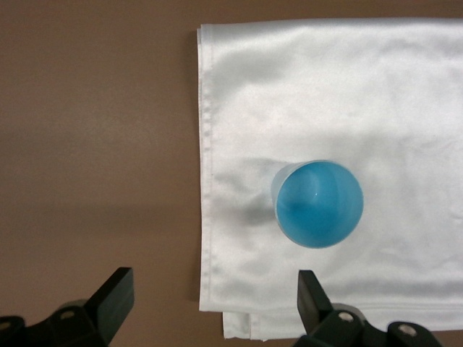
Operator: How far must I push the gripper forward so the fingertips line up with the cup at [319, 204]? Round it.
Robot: 15 cm forward.
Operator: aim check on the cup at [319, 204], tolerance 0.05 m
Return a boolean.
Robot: false
